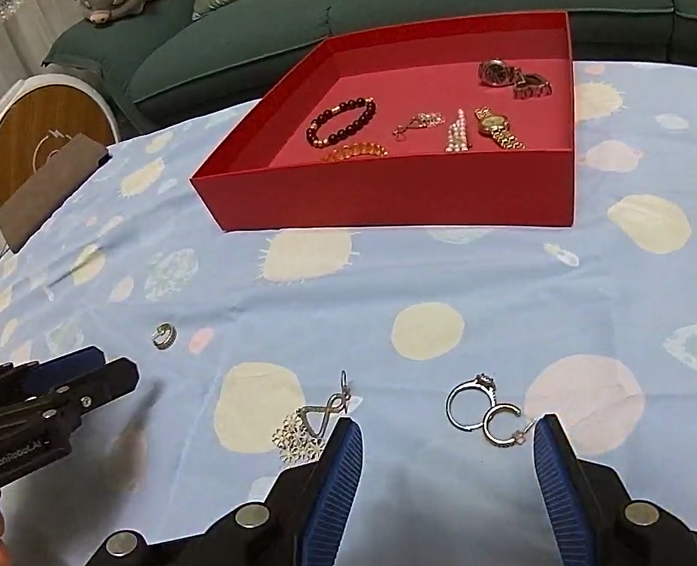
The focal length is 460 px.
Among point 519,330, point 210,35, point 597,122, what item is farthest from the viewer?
point 210,35

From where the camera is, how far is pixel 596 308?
0.603 ft

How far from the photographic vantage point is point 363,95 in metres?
0.411

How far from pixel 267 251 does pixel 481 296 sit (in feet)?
0.475

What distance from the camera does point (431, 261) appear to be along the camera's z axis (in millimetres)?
238

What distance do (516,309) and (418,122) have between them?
7.95 inches

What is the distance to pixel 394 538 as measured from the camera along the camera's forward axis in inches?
6.05

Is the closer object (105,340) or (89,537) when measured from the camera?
(89,537)

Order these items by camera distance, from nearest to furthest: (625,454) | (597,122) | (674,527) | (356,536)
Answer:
(674,527) → (625,454) → (356,536) → (597,122)

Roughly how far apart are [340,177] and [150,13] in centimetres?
145.9

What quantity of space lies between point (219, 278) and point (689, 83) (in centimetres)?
39.0

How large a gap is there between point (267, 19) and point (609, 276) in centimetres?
106.7

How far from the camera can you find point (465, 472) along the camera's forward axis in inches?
6.34

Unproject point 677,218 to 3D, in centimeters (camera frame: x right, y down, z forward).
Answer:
(17.2, -3.7, 19.8)

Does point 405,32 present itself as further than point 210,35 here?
No

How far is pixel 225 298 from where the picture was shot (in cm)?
28.3

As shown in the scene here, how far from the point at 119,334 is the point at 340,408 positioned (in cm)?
19.3

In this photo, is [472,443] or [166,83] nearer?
[472,443]

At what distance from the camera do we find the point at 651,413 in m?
0.144

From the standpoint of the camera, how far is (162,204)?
1.253 feet

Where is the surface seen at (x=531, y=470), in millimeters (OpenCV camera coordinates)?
(66, 70, 151)

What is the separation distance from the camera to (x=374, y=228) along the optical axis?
0.894 ft

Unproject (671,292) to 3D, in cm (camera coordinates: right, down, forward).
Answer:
(14.5, 0.3, 17.3)
